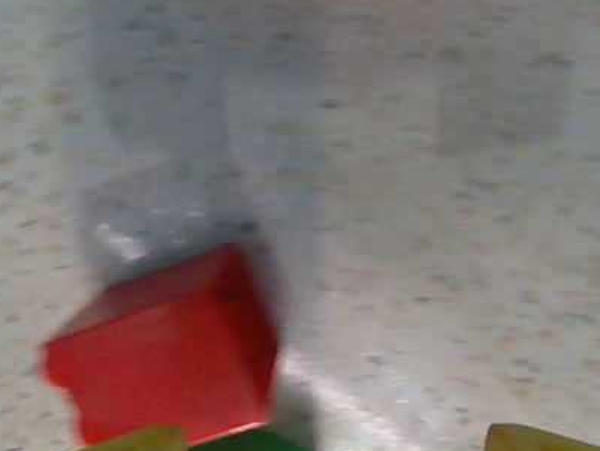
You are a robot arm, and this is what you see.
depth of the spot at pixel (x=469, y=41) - 0.128 meters
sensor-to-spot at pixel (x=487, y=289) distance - 0.142 meters
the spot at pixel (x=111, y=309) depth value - 0.128 meters
